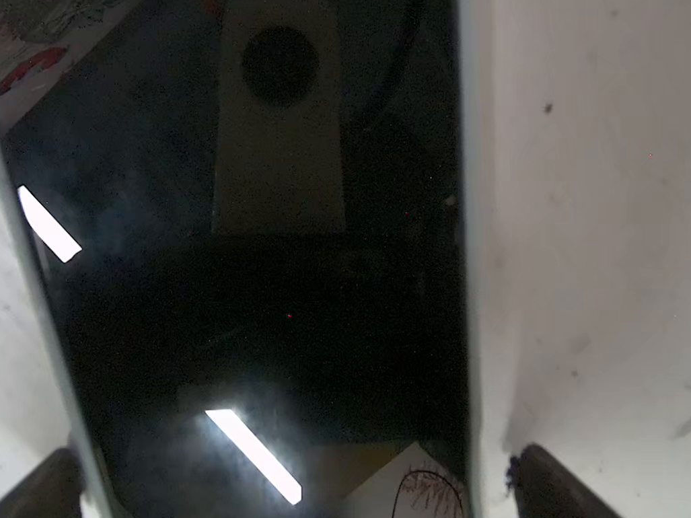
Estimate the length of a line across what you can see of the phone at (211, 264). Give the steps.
Physical span ≈ 8.3 cm
Edge pixels: (30, 274), (468, 251)
Span in the image = √((468 − 30)² + (274 − 251)²) = 439 px
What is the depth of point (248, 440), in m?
0.096
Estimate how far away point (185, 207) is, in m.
0.083
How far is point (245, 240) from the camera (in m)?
0.085
